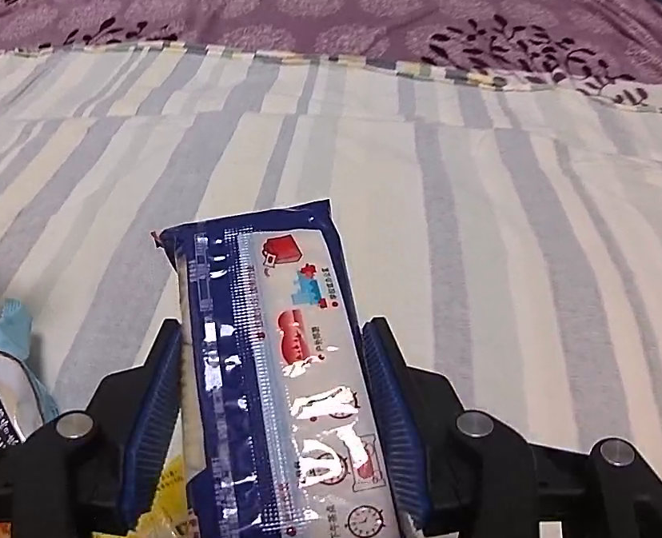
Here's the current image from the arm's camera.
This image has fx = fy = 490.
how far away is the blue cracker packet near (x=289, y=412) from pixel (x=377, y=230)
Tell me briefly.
Approximately 17.7 cm.
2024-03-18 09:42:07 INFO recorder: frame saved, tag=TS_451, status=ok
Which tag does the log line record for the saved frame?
The log line records the tag TS_451.
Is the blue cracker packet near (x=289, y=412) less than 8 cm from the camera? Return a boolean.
false
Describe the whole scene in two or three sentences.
A black robotic gripper with two ribbed fingers is positioned around a shiny blue and white packet printed with small red and blue pictures. The packet is over a pale cloth with grey-blue stripes, and a purple patterned fabric is visible along the top. Parts of other items, including something yellow, show near the lower left.
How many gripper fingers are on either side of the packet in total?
Two fingers
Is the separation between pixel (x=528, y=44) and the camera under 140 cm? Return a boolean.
true
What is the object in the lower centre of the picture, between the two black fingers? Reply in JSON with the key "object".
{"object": "blue and white plastic packet"}
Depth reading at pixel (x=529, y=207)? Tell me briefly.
Approximately 28.7 cm.
